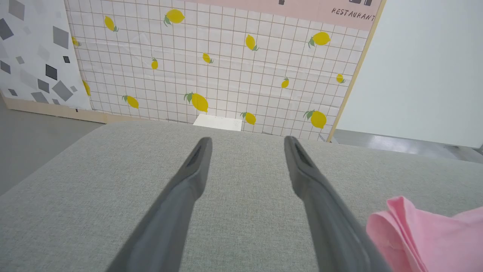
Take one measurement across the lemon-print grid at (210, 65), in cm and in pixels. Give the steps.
Real size ≈ 123.1 cm
Endpoints: (77, 49), (349, 83)
Size in the image = sqrt((349 - 77)^2 + (83 - 49)^2) = 274 px
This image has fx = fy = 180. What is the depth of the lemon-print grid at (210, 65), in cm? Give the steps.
Distance = focal length * real size / size in the image = 180 * 123.1 / 274 = 80.9 cm
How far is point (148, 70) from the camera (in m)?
0.834
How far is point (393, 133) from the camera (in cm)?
111.6
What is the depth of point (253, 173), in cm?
28.6
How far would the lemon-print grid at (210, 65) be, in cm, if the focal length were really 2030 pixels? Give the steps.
Distance = focal length * real size / size in the image = 2030 * 123.1 / 274 = 912.0 cm
